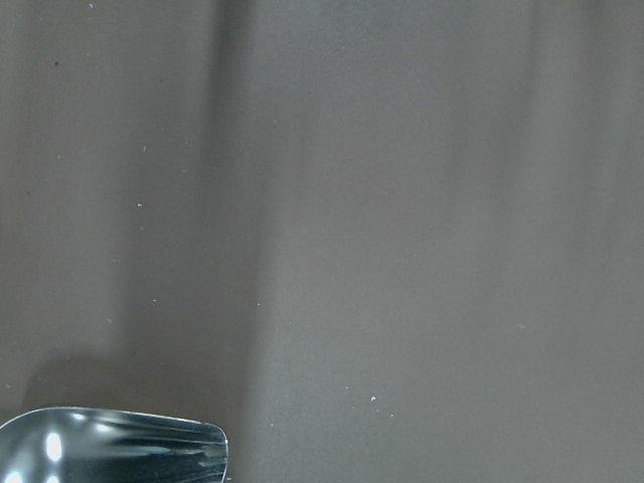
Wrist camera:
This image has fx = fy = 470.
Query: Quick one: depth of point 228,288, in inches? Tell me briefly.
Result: Looks like 12.2 in.
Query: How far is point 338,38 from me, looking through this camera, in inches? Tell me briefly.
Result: 11.6 in, roughly.
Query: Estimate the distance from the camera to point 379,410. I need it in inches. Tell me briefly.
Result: Estimated at 12.4 in.
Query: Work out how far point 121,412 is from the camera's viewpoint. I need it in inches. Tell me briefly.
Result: Around 11.8 in.
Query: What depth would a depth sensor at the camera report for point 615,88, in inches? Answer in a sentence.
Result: It's about 11.6 in away.
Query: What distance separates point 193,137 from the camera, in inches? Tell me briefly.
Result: Roughly 11.9 in from the viewpoint.
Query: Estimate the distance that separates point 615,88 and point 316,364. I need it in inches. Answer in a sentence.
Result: It comes to 10.3 in.
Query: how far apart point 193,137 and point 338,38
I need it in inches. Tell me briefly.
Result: approx 4.4 in
